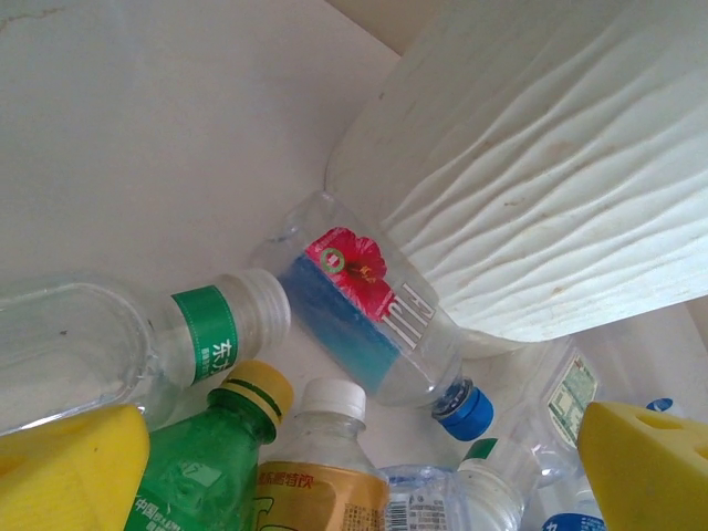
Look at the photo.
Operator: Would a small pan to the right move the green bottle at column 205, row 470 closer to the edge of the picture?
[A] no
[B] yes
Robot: [B]
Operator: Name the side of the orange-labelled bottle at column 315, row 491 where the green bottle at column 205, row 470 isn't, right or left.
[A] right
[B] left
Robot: [A]
